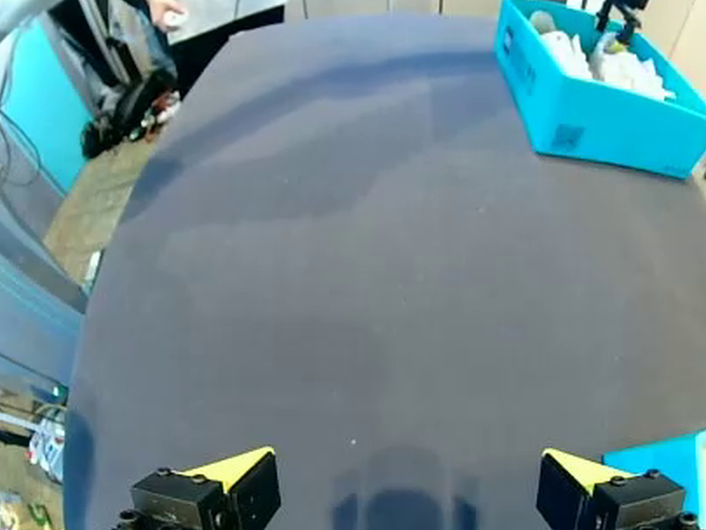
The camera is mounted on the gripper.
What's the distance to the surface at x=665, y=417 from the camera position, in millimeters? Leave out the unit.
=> 260
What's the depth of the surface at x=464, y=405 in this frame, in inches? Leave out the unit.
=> 12.1
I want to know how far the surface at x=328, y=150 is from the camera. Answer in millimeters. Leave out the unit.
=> 509
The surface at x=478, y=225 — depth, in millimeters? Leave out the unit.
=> 411
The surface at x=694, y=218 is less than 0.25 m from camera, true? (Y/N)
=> N.
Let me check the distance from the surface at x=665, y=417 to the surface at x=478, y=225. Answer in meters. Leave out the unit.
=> 0.312
